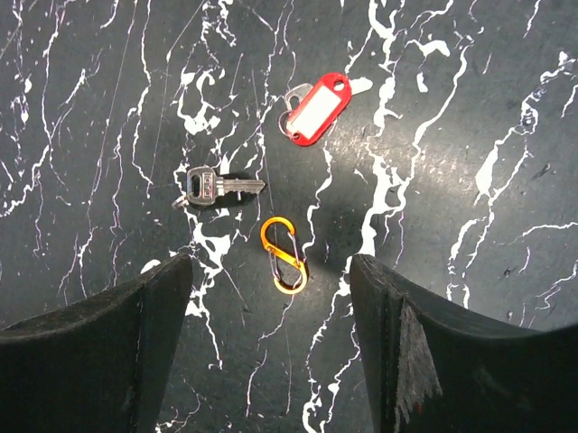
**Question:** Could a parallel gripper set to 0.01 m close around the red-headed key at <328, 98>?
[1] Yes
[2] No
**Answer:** [2]

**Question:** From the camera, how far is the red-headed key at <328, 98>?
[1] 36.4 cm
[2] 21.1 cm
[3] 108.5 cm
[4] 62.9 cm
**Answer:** [2]

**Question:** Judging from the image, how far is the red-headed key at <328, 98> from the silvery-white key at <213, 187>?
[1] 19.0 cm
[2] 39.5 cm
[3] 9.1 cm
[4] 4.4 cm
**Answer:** [3]

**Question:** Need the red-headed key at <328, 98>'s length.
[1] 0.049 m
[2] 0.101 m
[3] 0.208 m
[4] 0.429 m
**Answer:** [1]

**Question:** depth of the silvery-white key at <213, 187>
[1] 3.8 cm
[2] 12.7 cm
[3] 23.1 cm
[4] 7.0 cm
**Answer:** [3]

